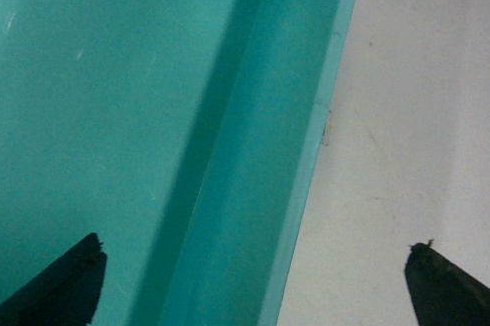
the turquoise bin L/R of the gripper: Left
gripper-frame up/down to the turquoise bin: 0.9 cm up
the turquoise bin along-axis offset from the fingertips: 10.9 cm
